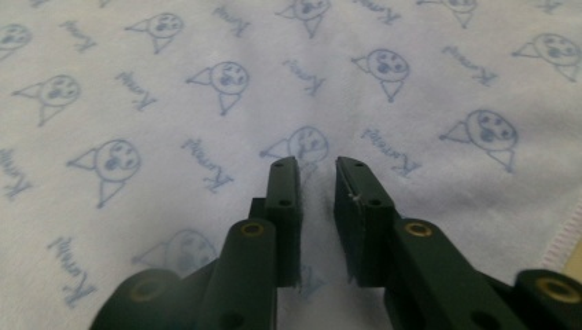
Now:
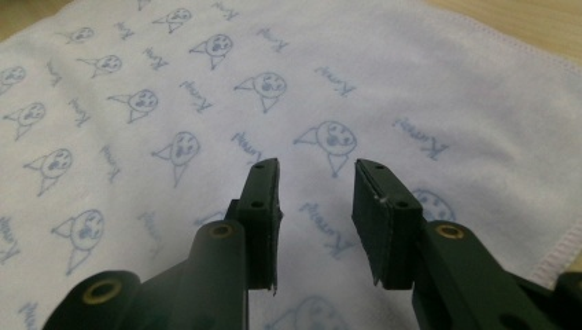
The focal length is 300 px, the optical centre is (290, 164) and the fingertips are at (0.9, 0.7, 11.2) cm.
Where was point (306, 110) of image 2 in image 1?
[273, 114]
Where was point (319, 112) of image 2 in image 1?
[288, 117]
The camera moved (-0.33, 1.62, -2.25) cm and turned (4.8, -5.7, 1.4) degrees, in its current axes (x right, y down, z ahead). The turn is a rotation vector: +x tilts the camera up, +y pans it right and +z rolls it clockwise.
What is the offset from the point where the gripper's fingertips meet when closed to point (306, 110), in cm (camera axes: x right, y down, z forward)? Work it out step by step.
In image 1: (273, 114)
Lens distortion: small
Without the rotation = (273, 114) rotated by (-4.8, 5.7, -1.4) degrees = (302, 140)
Parallax in y = 140 − 110 = 30 px
Pixels from centre = 140 − 164 = -24 px
Depth = (focal length × move down − pixels from centre × move ahead) ÷ parallax = (300 × 1.62 − (-24) × (-2.25)) ÷ 30 = (486 − 54) ÷ 30 = 432 ÷ 30 = 14.4 cm
Right of the camera = (x − centre x) × depth ÷ focal length = (306 − 290) × 14.4 ÷ 300 = 0.8 cm
Down from the camera = (y − centre y) × depth ÷ focal length = (110 − 164) × 14.4 ÷ 300 = -2.6 cm
From the fingertips = (right, down, depth) − fingertips = (0.8, -2.6, 14.4) − (0.9, 0.7, 11.2) = (-0.1, -3.3, 3.2) cm
If I closed now, would that point be between the fingertips? no
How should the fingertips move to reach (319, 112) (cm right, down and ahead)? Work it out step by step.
In image 1: (288, 117)
Lens distortion: small
Without the rotation = (288, 117) rotated by (-4.8, 5.7, -1.4) degrees = (317, 142)
Parallax in y = 142 − 112 = 30 px
Pixels from centre = 142 − 164 = -22 px
Depth = (focal length × move down − pixels from centre × move ahead) ÷ parallax = (300 × 1.62 − (-22) × (-2.25)) ÷ 30 = (486 − 49.5) ÷ 30 = 436.5 ÷ 30 = 14.6 cm
Right of the camera = (x − centre x) × depth ÷ focal length = (319 − 290) × 14.6 ÷ 300 = 1.4 cm
Down from the camera = (y − centre y) × depth ÷ focal length = (112 − 164) × 14.6 ÷ 300 = -2.5 cm
From the fingertips = (right, down, depth) − fingertips = (1.4, -2.5, 14.6) − (0.9, 0.7, 11.2) = (0.5, -3.2, 3.4) cm
If I closed now, would that point be between the fingertips? no
